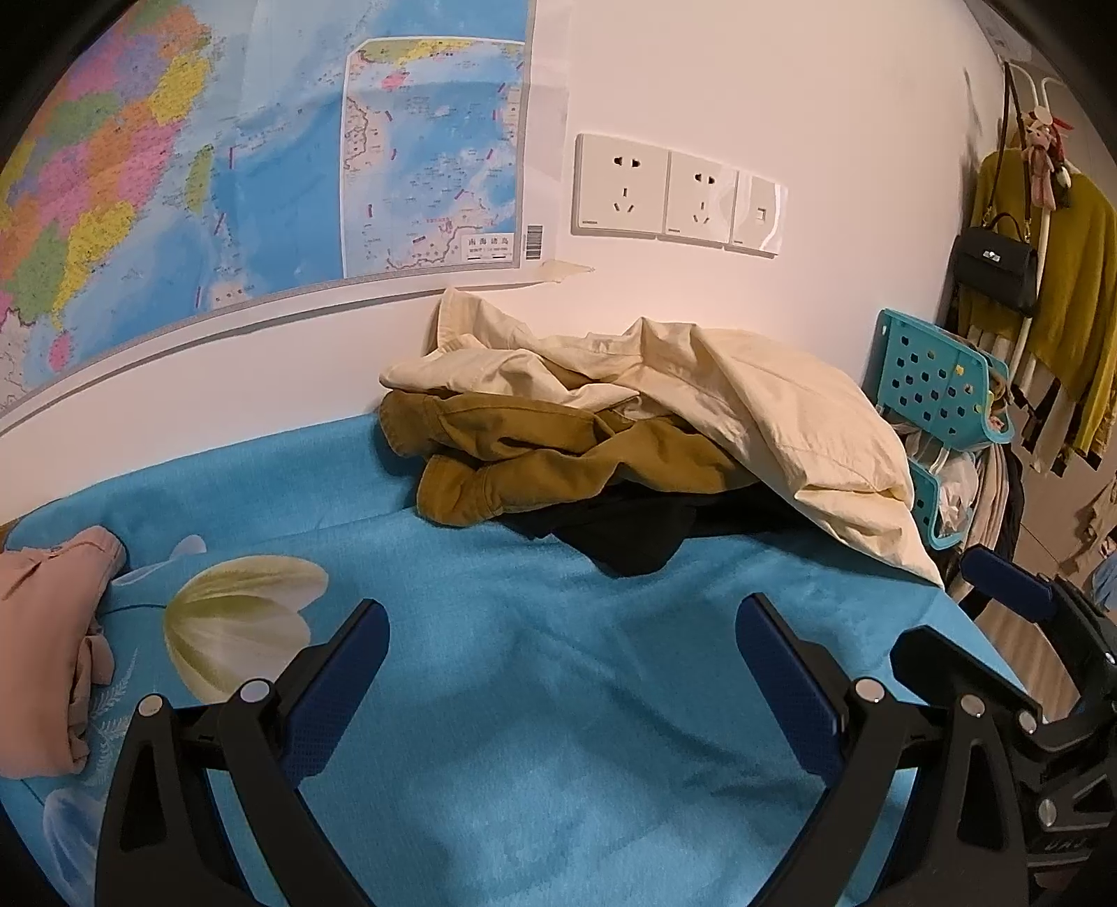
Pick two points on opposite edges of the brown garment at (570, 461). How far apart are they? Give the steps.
Real size ≈ 21.8 cm
Edges: (428, 458), (741, 466)
Size in the image = √((741 - 428)² + (466 - 458)²) = 313 px
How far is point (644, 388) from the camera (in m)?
0.28
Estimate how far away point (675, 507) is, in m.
0.27
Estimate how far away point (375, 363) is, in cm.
35.3
